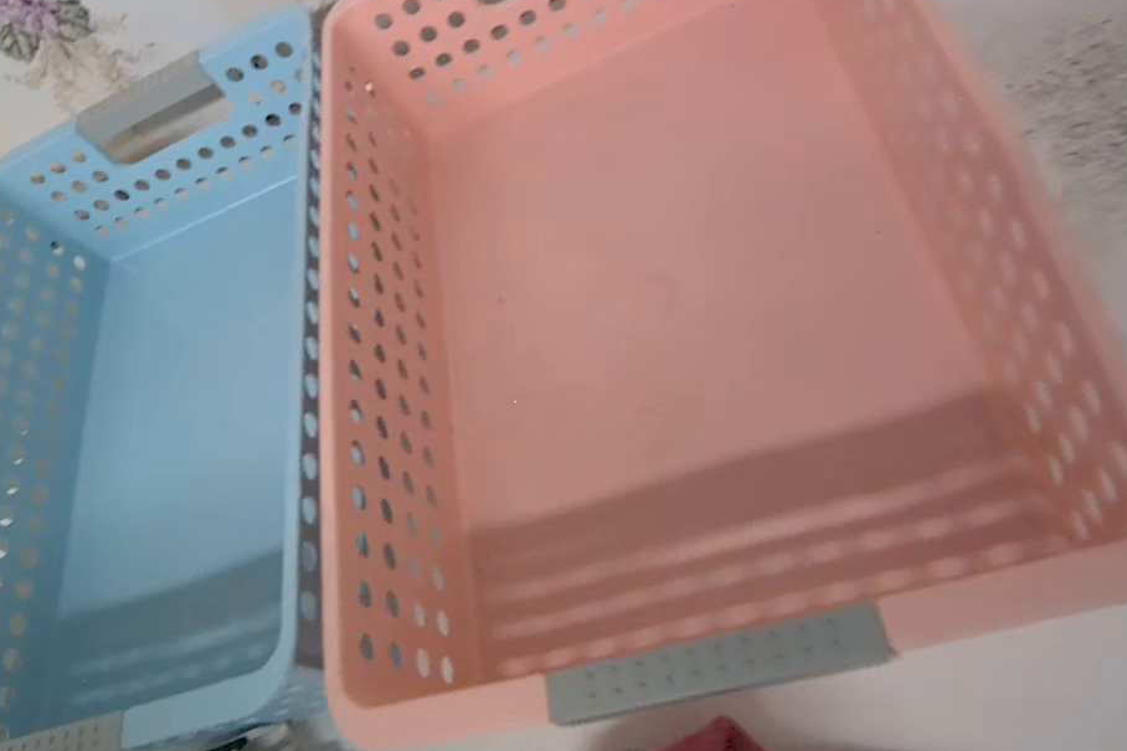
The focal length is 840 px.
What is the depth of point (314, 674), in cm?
25.8
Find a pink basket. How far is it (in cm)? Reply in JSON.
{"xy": [735, 415], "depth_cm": 29.9}
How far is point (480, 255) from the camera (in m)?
0.383
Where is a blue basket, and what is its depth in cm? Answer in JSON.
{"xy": [89, 617], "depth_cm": 39.5}
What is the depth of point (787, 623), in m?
0.191
